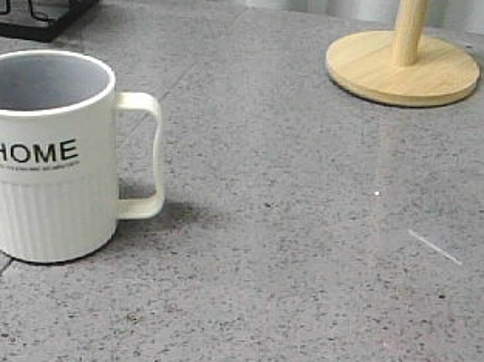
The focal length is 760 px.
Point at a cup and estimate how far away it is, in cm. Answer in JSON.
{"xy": [73, 204], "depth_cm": 41.2}
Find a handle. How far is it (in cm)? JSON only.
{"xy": [129, 101], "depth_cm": 41.3}
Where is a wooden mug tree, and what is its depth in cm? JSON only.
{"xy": [393, 67], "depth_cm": 63.1}
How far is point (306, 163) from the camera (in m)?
0.528
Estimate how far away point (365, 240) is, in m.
0.455
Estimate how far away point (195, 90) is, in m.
0.619
